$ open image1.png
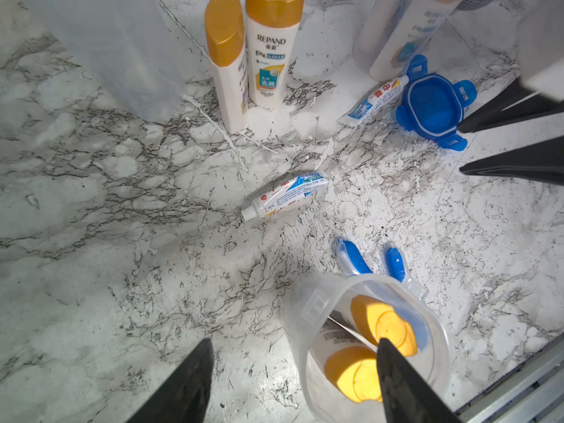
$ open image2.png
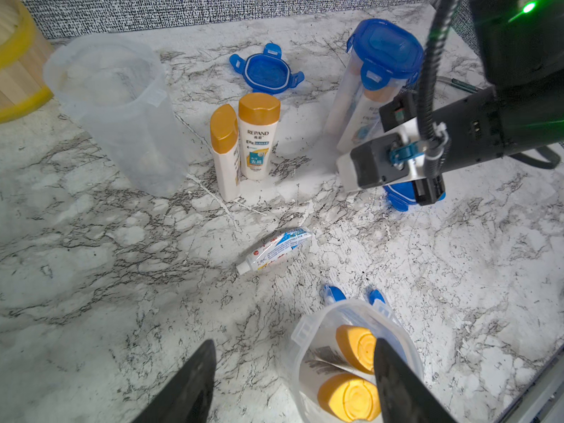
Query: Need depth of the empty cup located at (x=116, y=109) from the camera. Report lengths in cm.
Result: 18.5 centimeters.
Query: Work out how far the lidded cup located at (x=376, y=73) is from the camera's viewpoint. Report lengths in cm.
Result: 25.4 centimeters.
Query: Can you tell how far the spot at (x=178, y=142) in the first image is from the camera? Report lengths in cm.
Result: 25.0 centimeters.
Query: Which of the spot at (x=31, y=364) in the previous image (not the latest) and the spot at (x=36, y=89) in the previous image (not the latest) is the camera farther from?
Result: The spot at (x=36, y=89) in the previous image (not the latest).
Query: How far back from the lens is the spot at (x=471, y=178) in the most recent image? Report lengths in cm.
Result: 40.2 centimeters.
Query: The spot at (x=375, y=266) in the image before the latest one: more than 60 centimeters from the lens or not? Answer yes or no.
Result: No.
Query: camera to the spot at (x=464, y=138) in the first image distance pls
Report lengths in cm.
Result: 29.1 centimeters.
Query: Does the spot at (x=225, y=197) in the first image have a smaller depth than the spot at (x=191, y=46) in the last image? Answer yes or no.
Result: Yes.
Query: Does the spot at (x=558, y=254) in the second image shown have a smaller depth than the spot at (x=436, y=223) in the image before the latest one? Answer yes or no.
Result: No.
